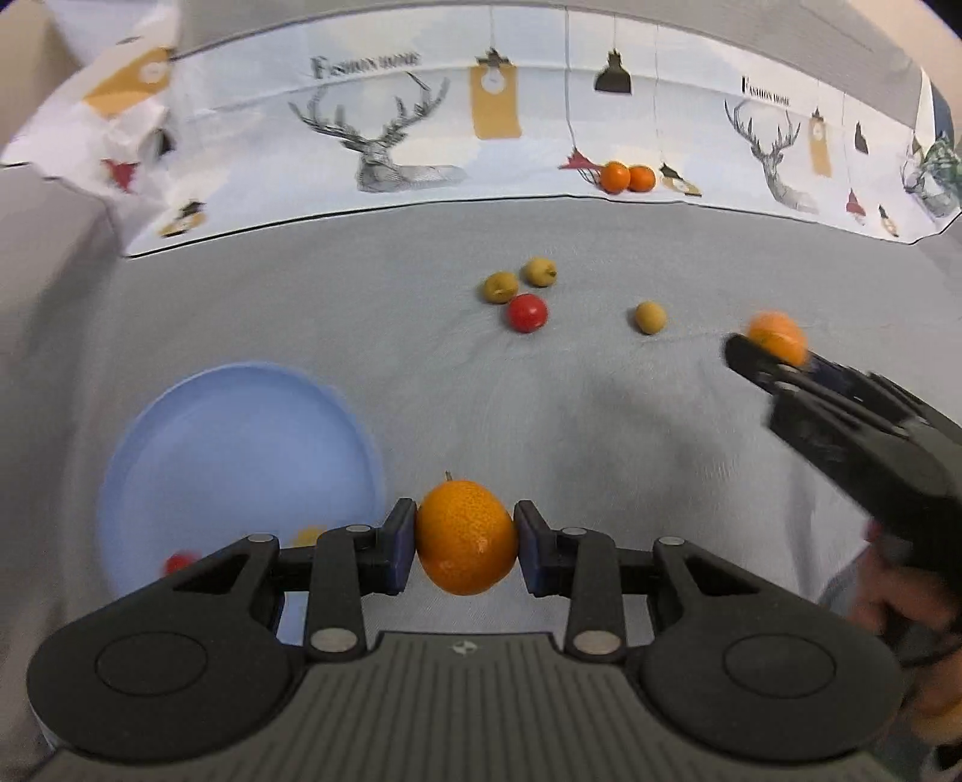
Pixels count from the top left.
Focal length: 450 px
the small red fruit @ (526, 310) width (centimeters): 3
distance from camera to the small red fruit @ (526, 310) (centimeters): 34
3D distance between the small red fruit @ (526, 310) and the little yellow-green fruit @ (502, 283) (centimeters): 3
